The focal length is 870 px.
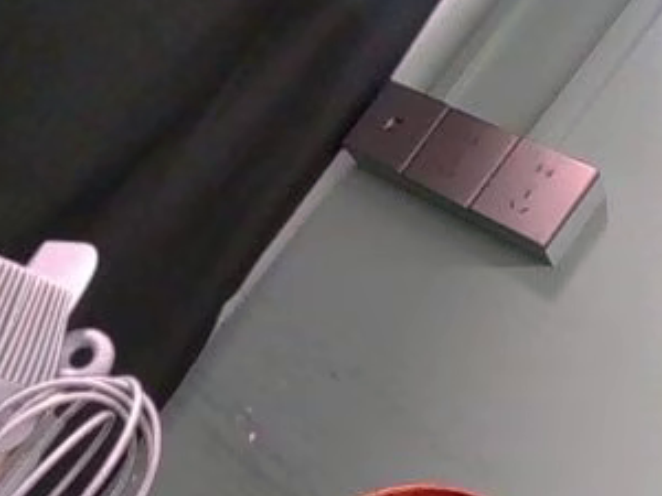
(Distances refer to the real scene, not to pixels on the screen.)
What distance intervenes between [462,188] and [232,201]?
23.6cm

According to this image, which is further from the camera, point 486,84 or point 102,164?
point 486,84

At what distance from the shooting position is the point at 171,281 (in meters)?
0.881

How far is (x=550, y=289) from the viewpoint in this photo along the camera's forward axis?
769 mm

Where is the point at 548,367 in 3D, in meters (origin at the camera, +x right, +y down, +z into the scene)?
(0.187, 0.103, 0.737)

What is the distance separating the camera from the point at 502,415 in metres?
0.736

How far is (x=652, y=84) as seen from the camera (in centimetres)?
81.4

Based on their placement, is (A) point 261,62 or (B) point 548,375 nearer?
(B) point 548,375

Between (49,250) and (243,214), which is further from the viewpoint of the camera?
(243,214)

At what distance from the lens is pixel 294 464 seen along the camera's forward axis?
0.808 m

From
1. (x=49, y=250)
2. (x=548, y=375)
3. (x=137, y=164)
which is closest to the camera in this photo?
(x=49, y=250)

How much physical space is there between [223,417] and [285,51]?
372mm

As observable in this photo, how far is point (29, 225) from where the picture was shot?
0.817 meters

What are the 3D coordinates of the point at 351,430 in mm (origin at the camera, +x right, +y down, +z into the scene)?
(20, 170, 796)

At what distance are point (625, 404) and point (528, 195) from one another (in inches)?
7.98

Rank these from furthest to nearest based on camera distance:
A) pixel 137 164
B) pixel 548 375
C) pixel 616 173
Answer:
pixel 137 164, pixel 616 173, pixel 548 375

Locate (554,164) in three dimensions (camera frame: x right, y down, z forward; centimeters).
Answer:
(20.0, -7.4, 77.7)

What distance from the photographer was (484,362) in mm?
766

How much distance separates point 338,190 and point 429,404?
266mm

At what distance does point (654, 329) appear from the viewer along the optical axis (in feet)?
2.332

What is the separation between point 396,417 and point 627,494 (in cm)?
21.5

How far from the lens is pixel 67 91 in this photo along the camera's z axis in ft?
2.611

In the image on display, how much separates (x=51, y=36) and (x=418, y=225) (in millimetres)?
377
